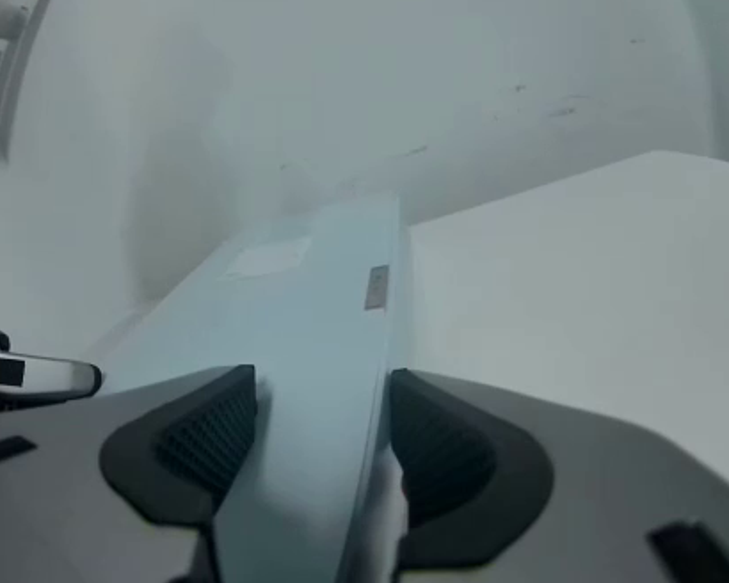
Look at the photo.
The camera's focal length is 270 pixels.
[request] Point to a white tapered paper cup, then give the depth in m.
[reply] I'd need a view that shows the white tapered paper cup, and this one doesn't.
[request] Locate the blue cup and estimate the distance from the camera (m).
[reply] I can't spot any blue cup.
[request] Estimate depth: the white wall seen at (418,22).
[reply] From the viewpoint of this photo, the white wall seen at (418,22) is 0.387 m away.
